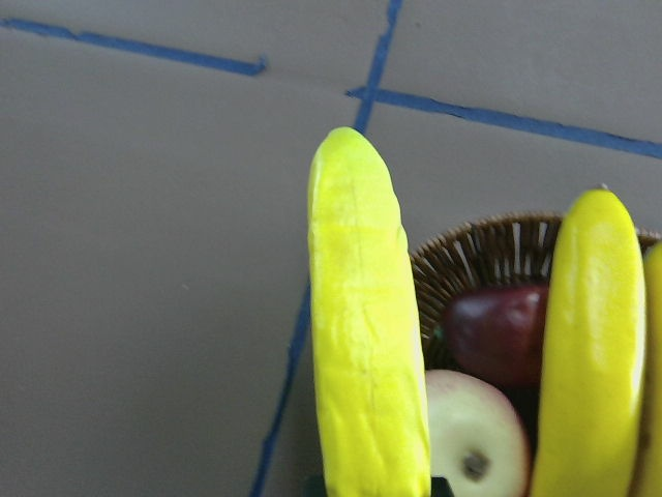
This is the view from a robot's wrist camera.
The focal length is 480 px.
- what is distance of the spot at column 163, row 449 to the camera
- Around 13.7in.
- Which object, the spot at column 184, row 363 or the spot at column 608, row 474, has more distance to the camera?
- The spot at column 184, row 363.
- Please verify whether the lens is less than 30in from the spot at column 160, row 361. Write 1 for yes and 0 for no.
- 1
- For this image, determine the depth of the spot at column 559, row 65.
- Around 12.9in.
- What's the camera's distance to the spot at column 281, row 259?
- Around 13.8in.
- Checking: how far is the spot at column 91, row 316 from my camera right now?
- Around 14.7in.
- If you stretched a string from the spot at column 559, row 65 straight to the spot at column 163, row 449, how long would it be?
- Around 15.4in.
